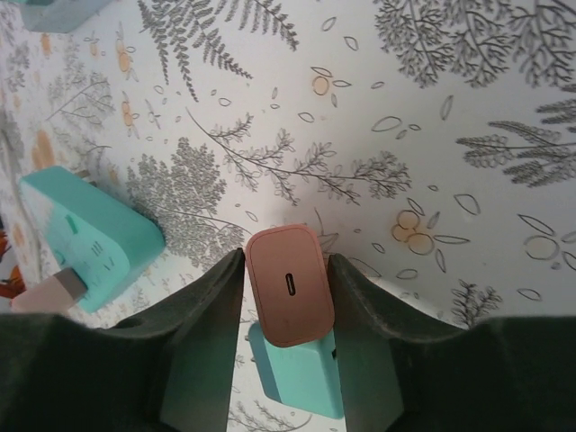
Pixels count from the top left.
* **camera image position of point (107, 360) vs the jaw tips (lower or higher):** lower
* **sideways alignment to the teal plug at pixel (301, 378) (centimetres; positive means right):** 0.7
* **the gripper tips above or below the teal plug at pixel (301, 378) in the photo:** above
